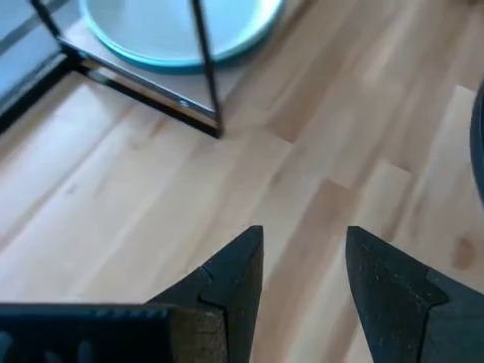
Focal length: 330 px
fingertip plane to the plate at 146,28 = 25.0 cm
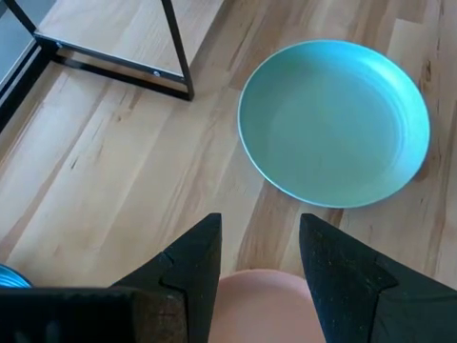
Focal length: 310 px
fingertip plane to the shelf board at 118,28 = 29.9 cm
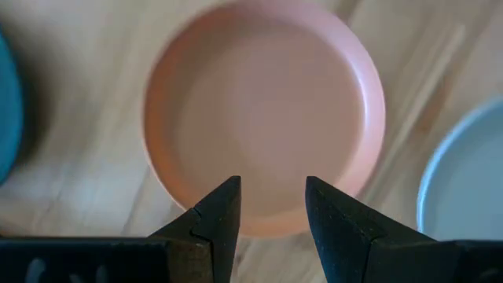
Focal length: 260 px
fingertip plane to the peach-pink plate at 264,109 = 11.5 cm
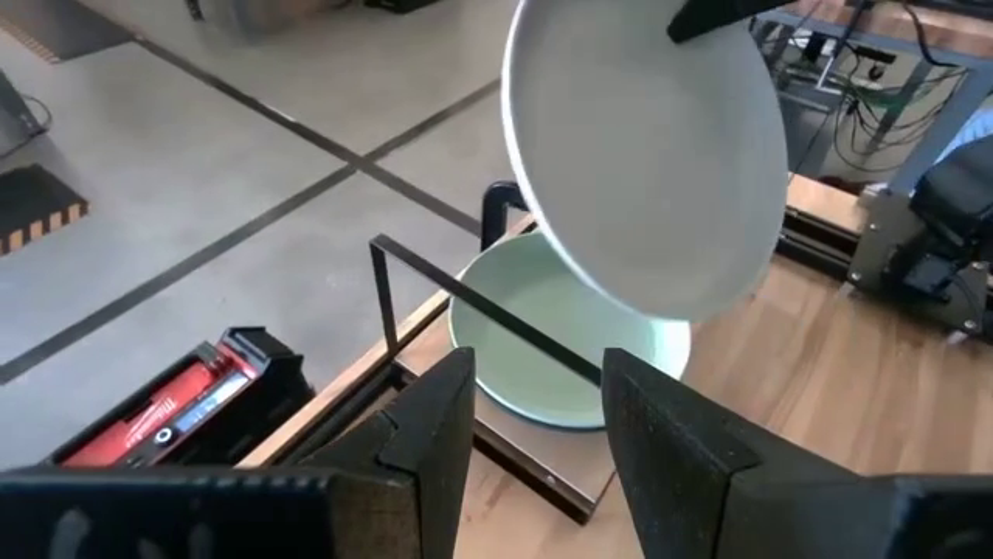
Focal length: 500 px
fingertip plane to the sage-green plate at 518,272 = 34.9 cm
